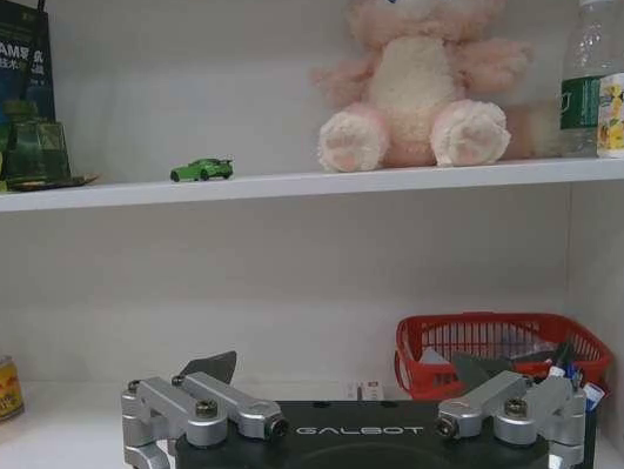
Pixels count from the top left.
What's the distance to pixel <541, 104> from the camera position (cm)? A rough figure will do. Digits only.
59
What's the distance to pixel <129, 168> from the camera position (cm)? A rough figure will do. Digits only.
74
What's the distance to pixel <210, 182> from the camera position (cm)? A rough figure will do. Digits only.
48
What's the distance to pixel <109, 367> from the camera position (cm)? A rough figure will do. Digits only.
81
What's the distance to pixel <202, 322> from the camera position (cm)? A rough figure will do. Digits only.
77
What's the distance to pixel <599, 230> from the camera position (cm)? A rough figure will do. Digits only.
57
